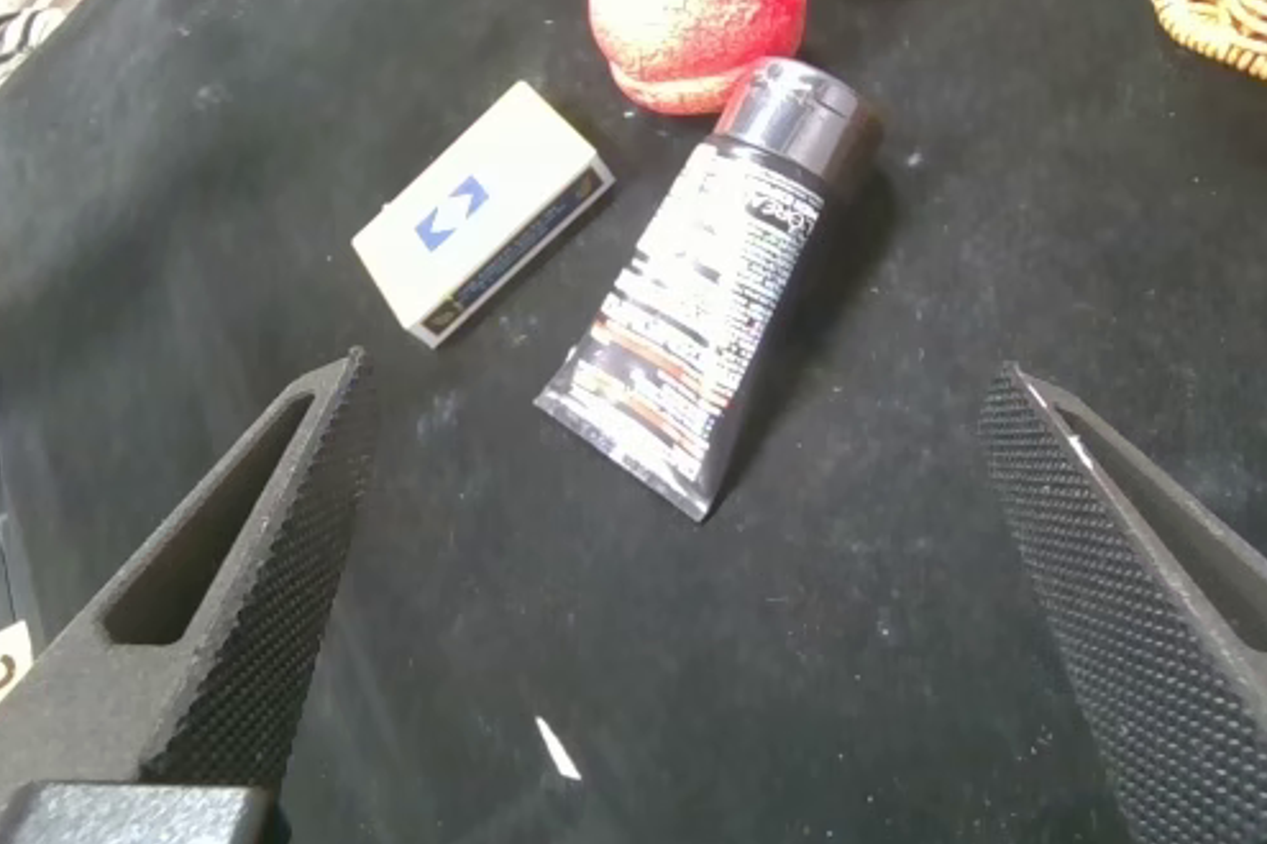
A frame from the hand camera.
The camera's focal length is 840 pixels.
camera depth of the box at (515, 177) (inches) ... 12.4
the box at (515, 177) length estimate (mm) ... 96
